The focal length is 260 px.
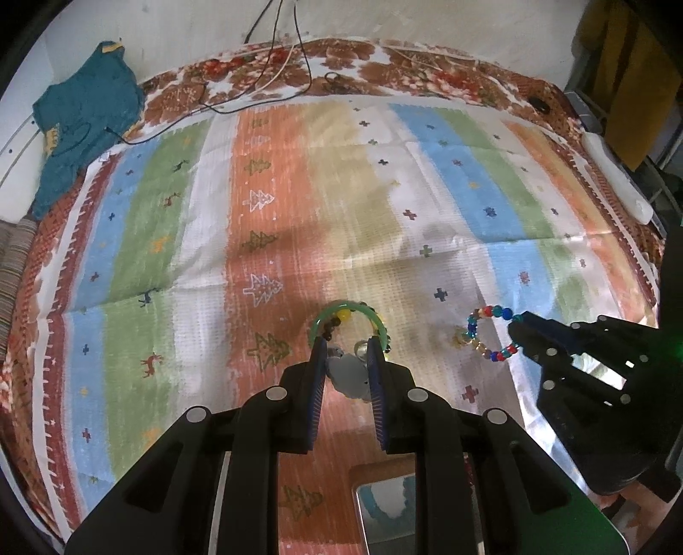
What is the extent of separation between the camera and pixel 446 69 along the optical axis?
56.9cm

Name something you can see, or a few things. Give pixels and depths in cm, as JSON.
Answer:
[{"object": "striped cloth", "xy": [299, 205], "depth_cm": 32.5}]

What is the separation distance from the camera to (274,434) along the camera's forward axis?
0.062m

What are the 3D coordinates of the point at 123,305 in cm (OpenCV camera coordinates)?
(-27.5, 3.0, 23.7)

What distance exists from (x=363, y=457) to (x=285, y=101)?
0.613 metres

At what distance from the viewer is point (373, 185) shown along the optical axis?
348 millimetres

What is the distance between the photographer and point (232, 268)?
0.273 meters

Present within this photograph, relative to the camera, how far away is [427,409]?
0.068 metres

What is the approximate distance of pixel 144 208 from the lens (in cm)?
30.7

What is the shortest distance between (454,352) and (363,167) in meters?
0.281

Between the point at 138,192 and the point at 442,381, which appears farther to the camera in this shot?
the point at 138,192

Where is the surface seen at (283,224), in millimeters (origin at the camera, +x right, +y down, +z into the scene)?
(-77, -70, 309)

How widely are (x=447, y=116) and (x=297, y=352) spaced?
577 mm

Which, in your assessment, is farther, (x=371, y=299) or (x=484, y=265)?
(x=484, y=265)

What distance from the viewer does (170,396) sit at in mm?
203

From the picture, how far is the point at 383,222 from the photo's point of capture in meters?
0.318

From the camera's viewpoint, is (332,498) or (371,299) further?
(371,299)

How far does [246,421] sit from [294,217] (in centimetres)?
28.3
